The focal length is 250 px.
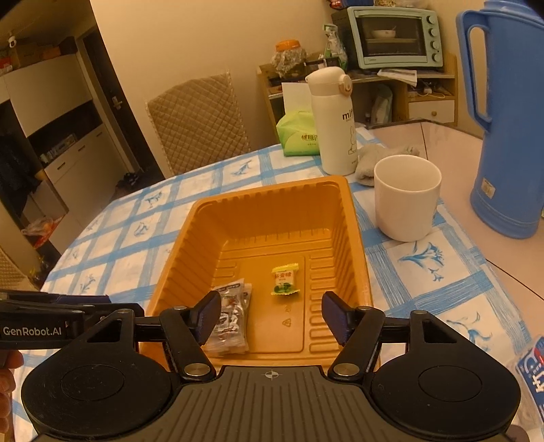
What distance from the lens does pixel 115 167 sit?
2.598m

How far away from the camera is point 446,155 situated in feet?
1.334

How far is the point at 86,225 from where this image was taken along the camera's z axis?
202.8 cm

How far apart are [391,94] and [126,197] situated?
1116mm

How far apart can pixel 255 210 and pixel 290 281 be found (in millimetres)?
117

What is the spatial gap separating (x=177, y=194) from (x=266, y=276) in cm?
34.5

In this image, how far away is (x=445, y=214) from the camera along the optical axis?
0.301m

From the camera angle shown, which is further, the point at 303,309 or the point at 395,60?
the point at 395,60

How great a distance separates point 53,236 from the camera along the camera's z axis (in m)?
1.584

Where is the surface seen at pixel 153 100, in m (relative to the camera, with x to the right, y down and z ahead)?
(-0.557, -0.632, 0.982)

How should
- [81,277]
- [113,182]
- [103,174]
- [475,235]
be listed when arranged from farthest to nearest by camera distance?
[113,182]
[103,174]
[81,277]
[475,235]

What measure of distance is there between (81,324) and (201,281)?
8.05 inches

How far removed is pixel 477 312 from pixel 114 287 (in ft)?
1.695

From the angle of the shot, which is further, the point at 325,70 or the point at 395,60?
the point at 395,60

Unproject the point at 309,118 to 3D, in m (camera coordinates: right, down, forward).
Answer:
(0.077, -0.234, 0.470)

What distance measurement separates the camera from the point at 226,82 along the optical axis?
984 millimetres

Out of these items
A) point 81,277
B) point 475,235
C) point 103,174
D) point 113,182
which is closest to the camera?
point 475,235

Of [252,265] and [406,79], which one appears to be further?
[406,79]

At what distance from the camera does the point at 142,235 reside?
0.464 m

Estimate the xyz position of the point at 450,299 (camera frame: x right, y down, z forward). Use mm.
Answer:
(190, 68, 217)

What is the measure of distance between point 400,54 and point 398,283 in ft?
3.553

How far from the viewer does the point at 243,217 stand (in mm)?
354

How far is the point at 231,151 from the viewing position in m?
1.175
